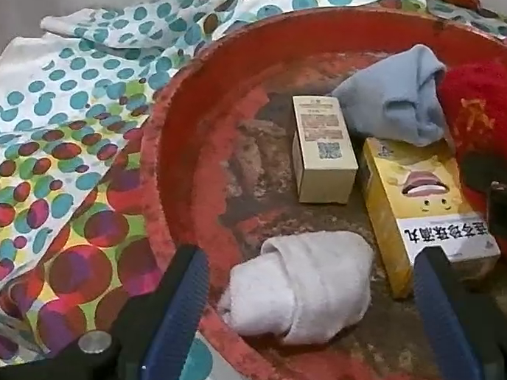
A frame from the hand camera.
Input: With respect to the round red tray at (x=185, y=96), does the rolled white sock at (x=299, y=294) appear down or up in the frame?
Output: Down
Input: Determine if the round red tray at (x=185, y=96) sits right or left of the yellow box at (x=417, y=206) in the picture.
Output: Left
Input: in the photo, does the yellow box at (x=417, y=206) have to go down or up to get to the red sock at (x=502, y=110)?
Output: Up
